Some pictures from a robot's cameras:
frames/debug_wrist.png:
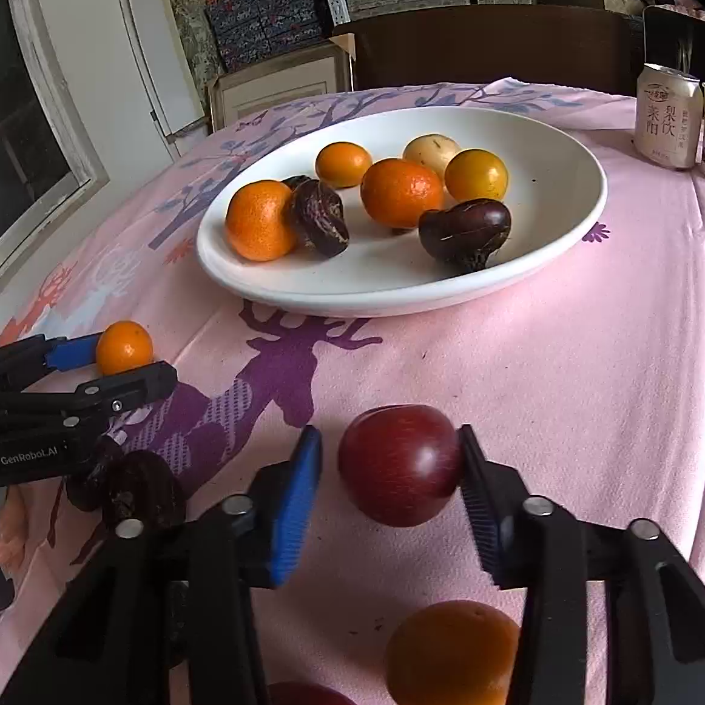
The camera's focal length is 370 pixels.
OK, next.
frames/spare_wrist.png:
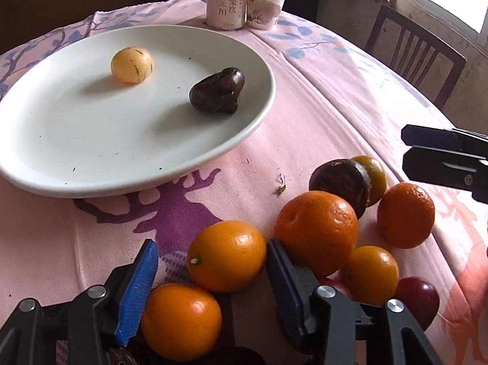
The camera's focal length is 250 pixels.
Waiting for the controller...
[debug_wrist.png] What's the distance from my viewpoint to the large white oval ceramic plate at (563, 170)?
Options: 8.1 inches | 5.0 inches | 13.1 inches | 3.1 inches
8.1 inches
